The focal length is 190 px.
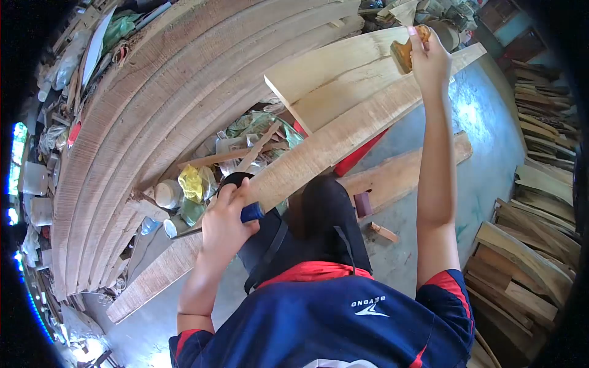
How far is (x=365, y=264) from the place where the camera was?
515mm

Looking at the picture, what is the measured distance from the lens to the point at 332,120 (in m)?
0.365

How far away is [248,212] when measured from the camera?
1.005 ft

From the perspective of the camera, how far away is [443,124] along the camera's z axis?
8.21 inches

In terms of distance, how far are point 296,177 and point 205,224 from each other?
185 millimetres

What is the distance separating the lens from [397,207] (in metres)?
0.855

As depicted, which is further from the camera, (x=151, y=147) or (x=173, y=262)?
(x=151, y=147)

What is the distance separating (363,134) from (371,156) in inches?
21.41

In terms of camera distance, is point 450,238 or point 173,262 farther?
point 173,262

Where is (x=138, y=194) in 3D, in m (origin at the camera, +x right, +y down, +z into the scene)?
(-0.637, 0.018, 0.555)

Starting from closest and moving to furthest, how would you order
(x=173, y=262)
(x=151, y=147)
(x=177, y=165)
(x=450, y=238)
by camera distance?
(x=450, y=238), (x=173, y=262), (x=151, y=147), (x=177, y=165)

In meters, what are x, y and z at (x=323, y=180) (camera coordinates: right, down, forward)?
(0.094, -0.034, 0.685)

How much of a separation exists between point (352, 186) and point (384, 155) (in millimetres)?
242

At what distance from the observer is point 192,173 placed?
2.240 feet

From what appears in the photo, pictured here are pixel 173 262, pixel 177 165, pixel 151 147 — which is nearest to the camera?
pixel 173 262

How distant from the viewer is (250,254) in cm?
52.8

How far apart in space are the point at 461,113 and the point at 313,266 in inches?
58.48

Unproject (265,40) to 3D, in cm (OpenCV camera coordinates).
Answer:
(-11.7, -54.4, 51.7)

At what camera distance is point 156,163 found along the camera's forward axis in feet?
1.935

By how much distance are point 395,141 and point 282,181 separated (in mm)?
760

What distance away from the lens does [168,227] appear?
70.9 cm

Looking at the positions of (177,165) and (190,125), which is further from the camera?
(177,165)

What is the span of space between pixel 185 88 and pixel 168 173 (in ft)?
1.385
